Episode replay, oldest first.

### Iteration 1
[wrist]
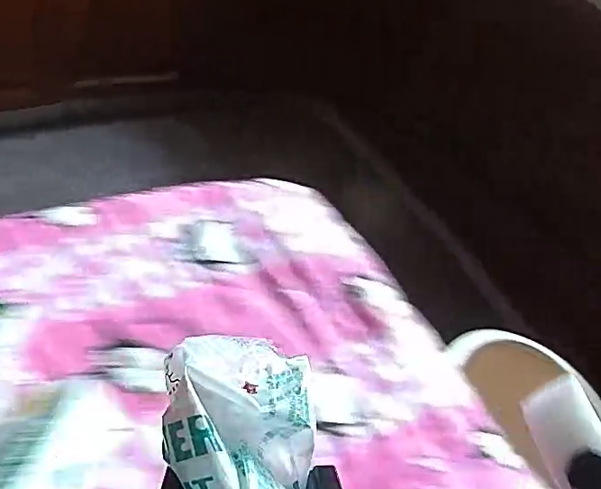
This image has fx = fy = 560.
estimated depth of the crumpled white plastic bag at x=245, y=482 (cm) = 9.9
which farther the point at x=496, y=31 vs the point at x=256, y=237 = point at x=496, y=31
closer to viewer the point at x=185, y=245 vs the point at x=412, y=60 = point at x=185, y=245

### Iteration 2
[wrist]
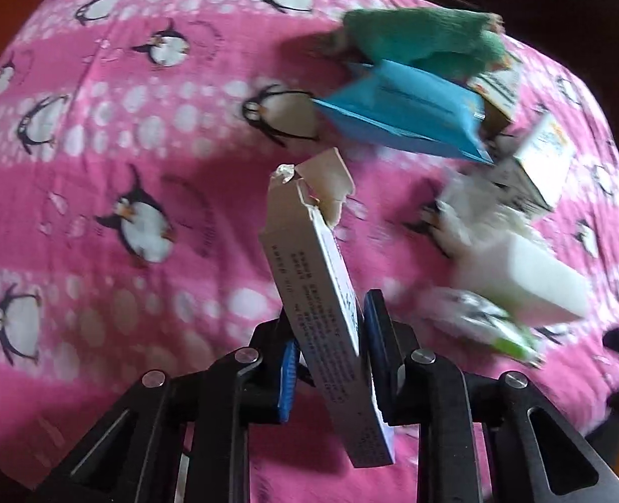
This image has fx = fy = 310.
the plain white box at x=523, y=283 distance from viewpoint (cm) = 12.3
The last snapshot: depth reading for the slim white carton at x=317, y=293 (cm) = 8.8
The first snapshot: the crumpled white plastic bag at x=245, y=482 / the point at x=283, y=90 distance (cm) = 165.7

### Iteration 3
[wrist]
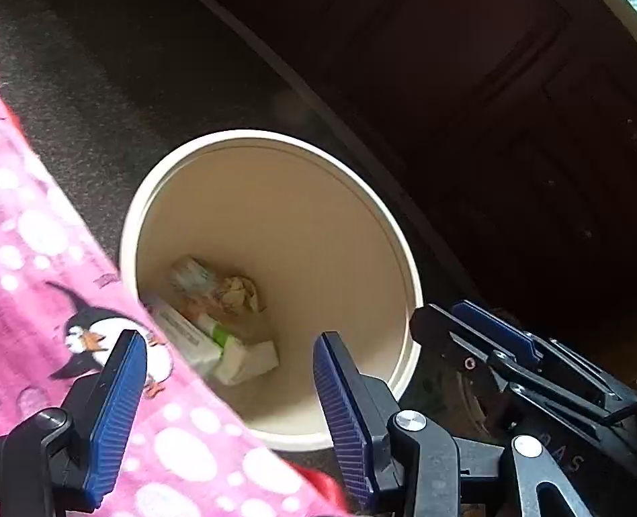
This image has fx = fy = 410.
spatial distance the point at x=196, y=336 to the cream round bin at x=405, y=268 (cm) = 26.1
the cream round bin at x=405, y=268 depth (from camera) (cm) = 40.3
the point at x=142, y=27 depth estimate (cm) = 94.4
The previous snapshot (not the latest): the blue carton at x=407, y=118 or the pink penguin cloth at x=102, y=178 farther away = pink penguin cloth
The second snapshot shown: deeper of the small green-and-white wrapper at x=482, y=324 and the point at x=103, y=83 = point at x=103, y=83

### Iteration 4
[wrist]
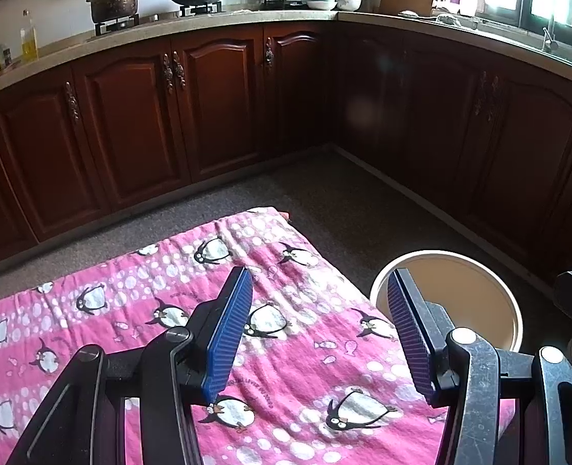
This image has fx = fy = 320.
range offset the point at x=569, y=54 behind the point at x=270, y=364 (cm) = 38.6
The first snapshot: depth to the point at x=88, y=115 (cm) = 132.5
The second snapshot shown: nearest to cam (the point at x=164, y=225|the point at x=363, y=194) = point at x=164, y=225
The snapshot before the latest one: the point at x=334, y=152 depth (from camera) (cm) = 107.4
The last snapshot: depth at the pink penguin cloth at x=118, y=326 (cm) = 34.3
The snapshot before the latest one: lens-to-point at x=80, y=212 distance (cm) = 68.3
